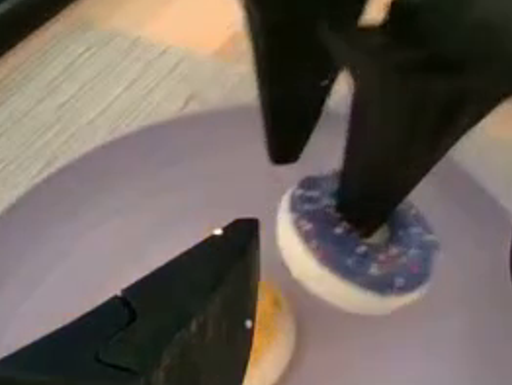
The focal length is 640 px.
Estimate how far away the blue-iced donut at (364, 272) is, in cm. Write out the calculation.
Physical size ≈ 4.7 cm
Edges: (279, 219), (431, 276)
Size in the image = sqrt((431 - 279)^2 + (276 - 219)^2) = 162 px
Depth = focal length * physical size / size in the image = 640 * 4.7 / 162 = 18.6 cm
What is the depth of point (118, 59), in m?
0.319
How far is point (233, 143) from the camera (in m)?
0.253
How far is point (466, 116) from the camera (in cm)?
16.7
